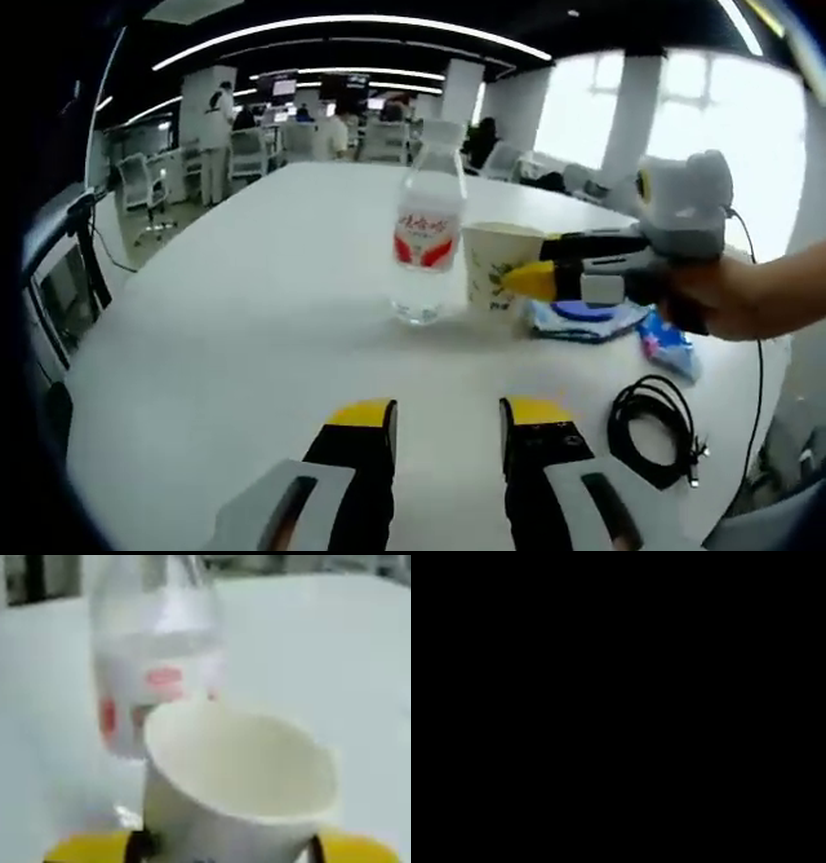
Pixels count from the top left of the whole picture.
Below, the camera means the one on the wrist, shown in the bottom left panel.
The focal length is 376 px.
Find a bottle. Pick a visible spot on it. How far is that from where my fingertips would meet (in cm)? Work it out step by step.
Where the fingertips would meet: at (249, 821), depth ~ 12.8 cm
Bottle: at (151, 637), depth ~ 13.6 cm
Forward = object depth - fingertip depth = 13.6 - 12.8 = 0.8 cm
Right of the fingertips ~ -3.6 cm
Down from the fingertips ~ -6.7 cm
Distance = sqrt(forward**2 + right**2 + down**2) = sqrt(0.8**2 + (-3.6)**2 + (-6.7)**2) = 7.6 cm
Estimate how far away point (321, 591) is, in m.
0.72
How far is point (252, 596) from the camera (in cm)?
63.4
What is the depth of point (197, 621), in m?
0.14
